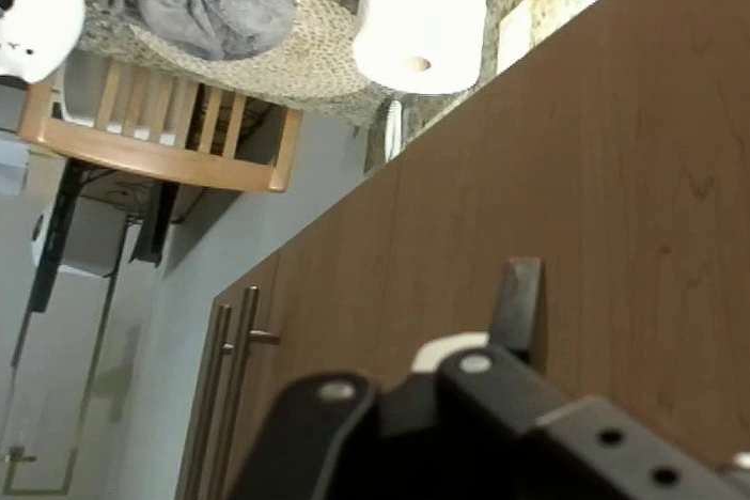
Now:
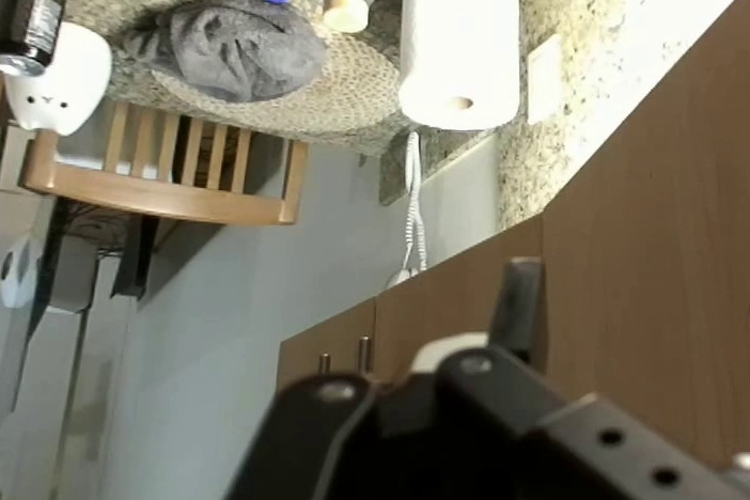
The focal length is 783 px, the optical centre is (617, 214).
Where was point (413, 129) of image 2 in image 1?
[397, 98]
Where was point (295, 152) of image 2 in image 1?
[288, 120]
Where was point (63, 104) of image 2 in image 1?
[29, 51]
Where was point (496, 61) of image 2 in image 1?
[458, 22]
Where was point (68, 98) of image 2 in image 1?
[34, 45]
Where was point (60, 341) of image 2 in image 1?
[86, 304]
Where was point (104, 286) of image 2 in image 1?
[127, 252]
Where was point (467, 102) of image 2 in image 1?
[425, 63]
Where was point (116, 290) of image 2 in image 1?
[135, 255]
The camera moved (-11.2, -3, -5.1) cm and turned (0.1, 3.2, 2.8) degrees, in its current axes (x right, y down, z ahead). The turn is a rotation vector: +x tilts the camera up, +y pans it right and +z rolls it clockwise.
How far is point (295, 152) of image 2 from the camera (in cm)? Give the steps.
Match in image 1: (288, 120)
Lens distortion: small
Without the rotation = (288, 120) rotated by (-0.1, -3.2, -2.8) degrees = (231, 137)
Parallax in x = 231 - 295 = -64 px
Pixels from centre = 231 - 617 = -386 px
Depth = (focal length * move right - pixels from centre * move ahead) / parallax = (783 * (-11.2) - (-386) * (-5.1)) / (-64) = (-8769.6 - 1968.6) / (-64) = -10738.2 / (-64) = 167.8 cm
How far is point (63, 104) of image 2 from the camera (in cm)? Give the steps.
Match in image 1: (29, 51)
Lens distortion: small
Without the rotation = (29, 51) rotated by (-0.1, -3.2, -2.8) degrees = (-50, 76)
Parallax in x = -50 - 63 = -113 px
Pixels from centre = -50 - 617 = -667 px
Depth = (focal length * move right - pixels from centre * move ahead) / parallax = (783 * (-11.2) - (-667) * (-5.1)) / (-113) = (-8769.6 - 3401.7) / (-113) = -12171.3 / (-113) = 107.7 cm
